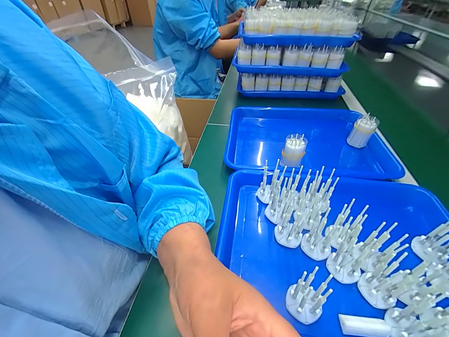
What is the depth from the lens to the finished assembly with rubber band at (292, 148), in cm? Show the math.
Edges: (297, 133), (290, 166)
Actual size across the line of sight ≈ 6.4 cm
Size in the image = √((297 - 290)² + (166 - 133)²) = 34 px
Focal length ≈ 210 px
Distance from the camera = focal length × actual size / size in the image = 210 × 6.4 / 34 = 39.5 cm
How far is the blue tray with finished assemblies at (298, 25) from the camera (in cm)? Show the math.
Edges: (240, 25), (357, 28)
Actual size across the line of sight ≈ 33.1 cm
Size in the image = √((357 - 240)² + (28 - 25)²) = 117 px
Distance from the camera = focal length × actual size / size in the image = 210 × 33.1 / 117 = 59.4 cm
